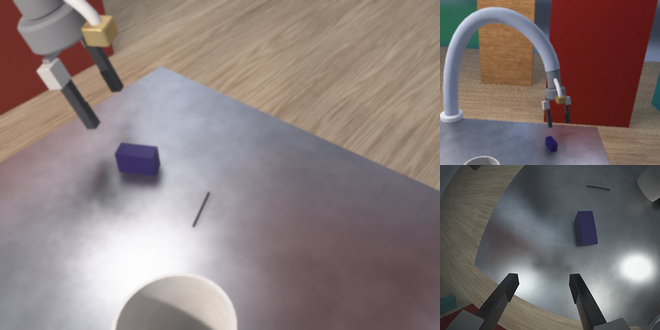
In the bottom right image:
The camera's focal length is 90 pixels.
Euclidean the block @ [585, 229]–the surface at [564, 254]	5 centimeters
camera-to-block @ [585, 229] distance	12 centimeters
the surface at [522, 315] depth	76 centimeters
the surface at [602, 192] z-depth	16 centimeters
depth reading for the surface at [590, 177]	16 centimeters
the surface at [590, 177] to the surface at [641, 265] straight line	23 centimeters
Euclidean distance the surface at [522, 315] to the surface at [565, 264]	94 centimeters
